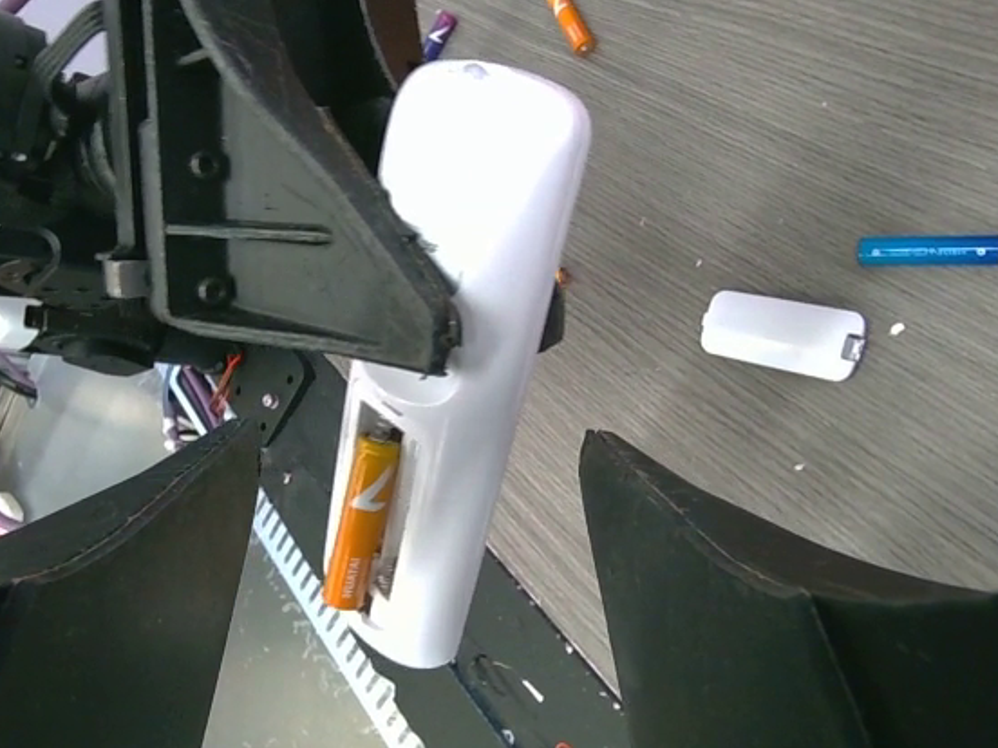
Input: If I'm looking through this camera, how far away is the blue battery at 875,250 (centimetres)? Round it. Digits only.
Output: 25
Input: If you want to line up with the blue battery at 875,250, is it a left or a right move?
Output: right
Input: How far does the camera sit from the orange battery at 378,452 (centimetres)? Round it. Digits only.
Output: 16
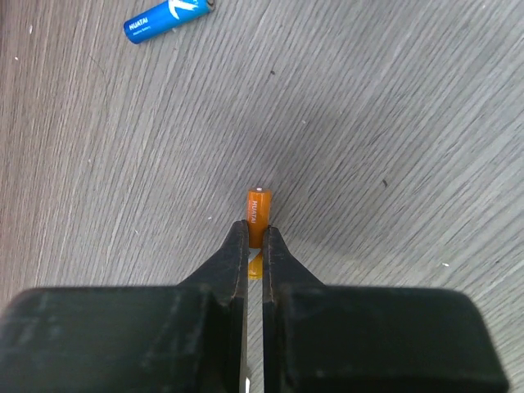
Input: If I'm looking through this camera, how far away is the orange battery at 259,196 (centimetres)? Round it. Digits only.
Output: 14
Input: If you want to line up with the blue battery at 169,14, is it a left or a right move?
Output: left
Input: How far does the camera sit from the blue battery at 169,14 (centimetres)? Round it. Digits only.
Output: 13
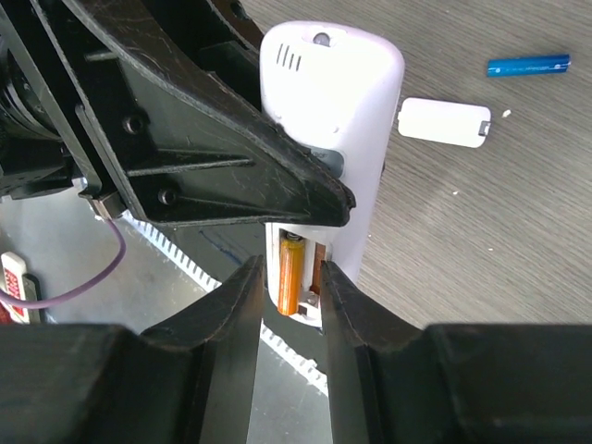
Input: If I'm looking through this camera, how far away is the orange battery at 292,244 (centimetres)? Round it. Digits only.
Output: 15
Input: If you want to line up with the blue battery at 548,64, is it a left or a right move?
Output: right
Input: How far does the camera sit from the blue battery at 548,64 (centimetres)? Round it. Digits only.
Output: 21
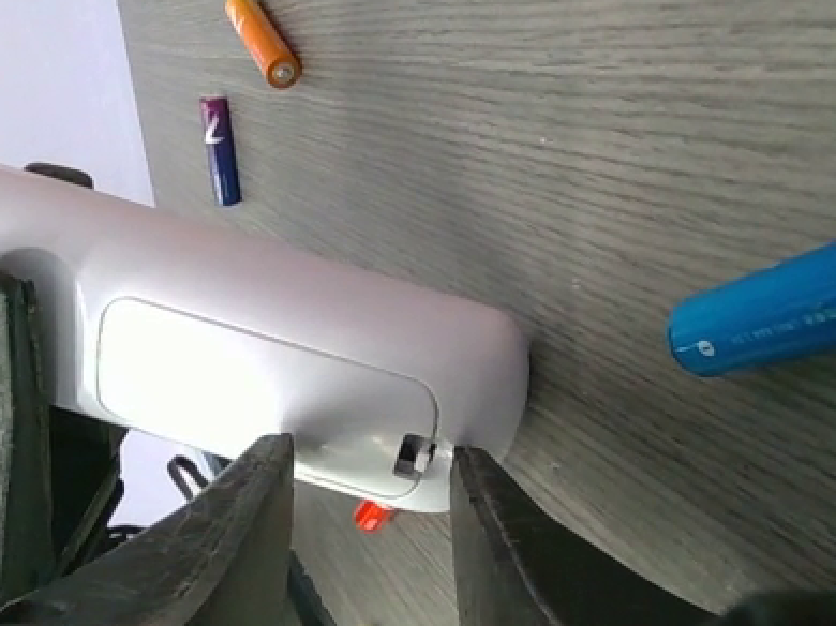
Input: If I'm looking through this camera, how far away is the slim white plastic remote control at 206,337 (centimetres)? Round it. Digits only.
Output: 14
Input: If you want to line up with the slim white plastic remote control at 206,337, is it a left or a right move?
Output: left
